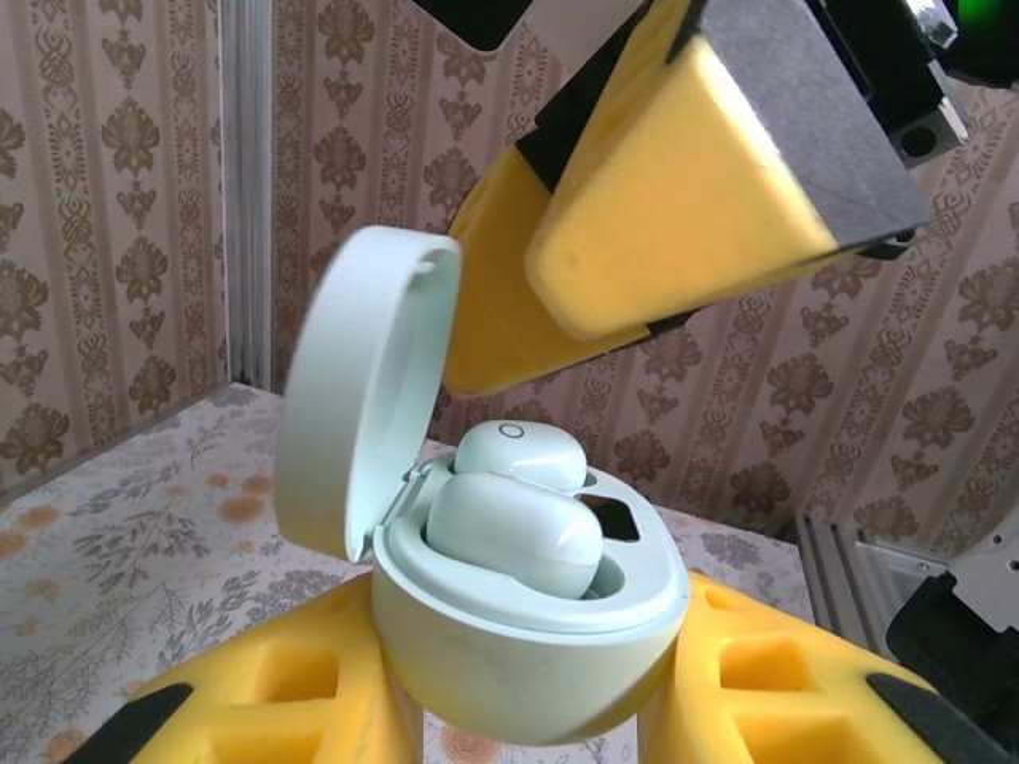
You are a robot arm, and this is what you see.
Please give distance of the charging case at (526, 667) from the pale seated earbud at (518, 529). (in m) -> Best guess: 0.015 m.
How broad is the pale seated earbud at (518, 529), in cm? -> Around 1.1 cm across.
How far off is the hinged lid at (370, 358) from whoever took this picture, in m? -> Its depth is about 0.066 m.
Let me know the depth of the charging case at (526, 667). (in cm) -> The camera is 6.6 cm from the charging case at (526, 667).
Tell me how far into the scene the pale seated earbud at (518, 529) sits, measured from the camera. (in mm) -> The camera is 73 mm from the pale seated earbud at (518, 529).
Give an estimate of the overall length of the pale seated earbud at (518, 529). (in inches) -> Best guess, 0.8 in.
